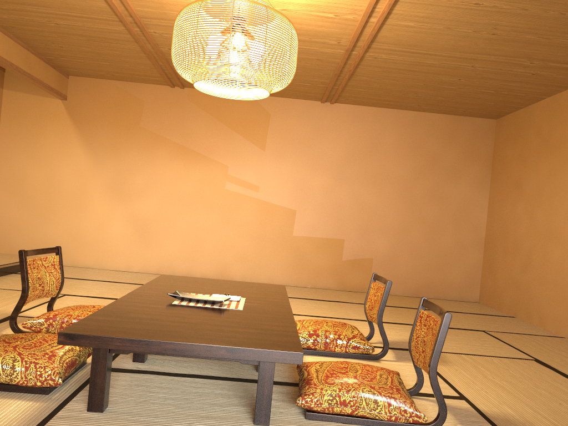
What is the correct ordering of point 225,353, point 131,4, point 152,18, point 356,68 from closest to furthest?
point 225,353 < point 131,4 < point 152,18 < point 356,68

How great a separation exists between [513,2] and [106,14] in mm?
3233

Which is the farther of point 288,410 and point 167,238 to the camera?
point 167,238

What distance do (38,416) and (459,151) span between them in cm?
602

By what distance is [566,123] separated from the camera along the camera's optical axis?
5071 millimetres

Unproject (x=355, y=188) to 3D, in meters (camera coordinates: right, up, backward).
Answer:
(0.97, 0.46, -6.62)

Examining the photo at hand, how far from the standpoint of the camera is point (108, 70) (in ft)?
19.8

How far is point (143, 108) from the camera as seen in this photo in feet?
21.4

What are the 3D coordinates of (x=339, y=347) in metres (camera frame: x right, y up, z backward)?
(0.37, -0.83, -3.28)

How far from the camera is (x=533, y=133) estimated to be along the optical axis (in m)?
5.68

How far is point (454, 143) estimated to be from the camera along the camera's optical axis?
21.8 ft

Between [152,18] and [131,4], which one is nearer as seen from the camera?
[131,4]

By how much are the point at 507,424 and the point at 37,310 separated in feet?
11.0

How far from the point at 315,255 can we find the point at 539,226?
2.70m

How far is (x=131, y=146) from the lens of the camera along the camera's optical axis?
6.51m

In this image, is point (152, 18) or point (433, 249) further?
point (433, 249)

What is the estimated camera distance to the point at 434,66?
4767 mm

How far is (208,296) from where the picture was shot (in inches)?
116

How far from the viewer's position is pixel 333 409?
219 cm

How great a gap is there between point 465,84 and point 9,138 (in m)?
5.68

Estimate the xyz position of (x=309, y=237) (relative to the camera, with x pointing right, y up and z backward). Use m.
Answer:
(0.34, -0.20, -6.61)

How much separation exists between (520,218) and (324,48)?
3134mm

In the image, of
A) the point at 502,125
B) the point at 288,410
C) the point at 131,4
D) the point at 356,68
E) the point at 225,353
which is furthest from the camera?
the point at 502,125
